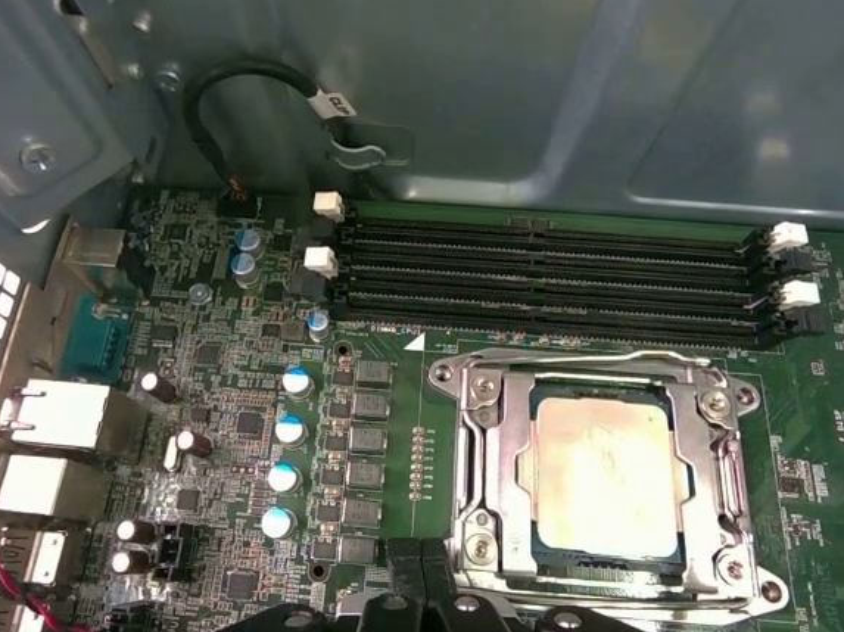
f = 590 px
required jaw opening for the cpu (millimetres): 44
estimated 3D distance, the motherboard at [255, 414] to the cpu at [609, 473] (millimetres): 105
